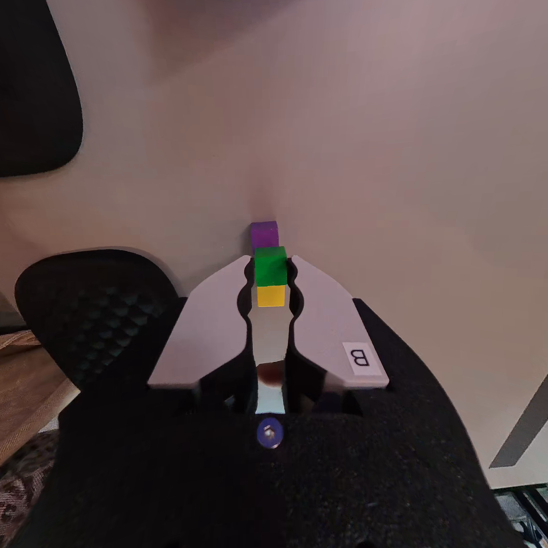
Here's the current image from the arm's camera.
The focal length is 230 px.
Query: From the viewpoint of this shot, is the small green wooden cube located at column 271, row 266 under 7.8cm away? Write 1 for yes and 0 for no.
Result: 0
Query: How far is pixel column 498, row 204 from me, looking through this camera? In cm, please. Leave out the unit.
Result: 18.5
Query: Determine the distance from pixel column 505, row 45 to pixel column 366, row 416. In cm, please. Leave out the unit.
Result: 22.5
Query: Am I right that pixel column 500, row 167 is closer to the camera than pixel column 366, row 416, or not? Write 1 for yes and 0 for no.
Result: 0
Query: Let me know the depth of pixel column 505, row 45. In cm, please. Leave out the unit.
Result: 13.9
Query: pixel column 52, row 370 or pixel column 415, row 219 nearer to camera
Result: pixel column 415, row 219
